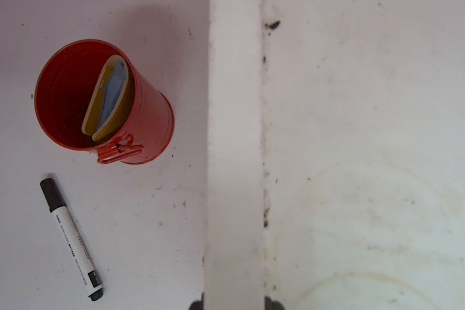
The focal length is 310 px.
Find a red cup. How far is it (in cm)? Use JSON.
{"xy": [70, 73], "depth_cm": 29.1}
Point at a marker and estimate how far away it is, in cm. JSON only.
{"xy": [49, 187], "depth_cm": 37.0}
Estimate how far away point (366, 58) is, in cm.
12.5
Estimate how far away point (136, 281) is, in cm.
35.0
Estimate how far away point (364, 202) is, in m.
0.119
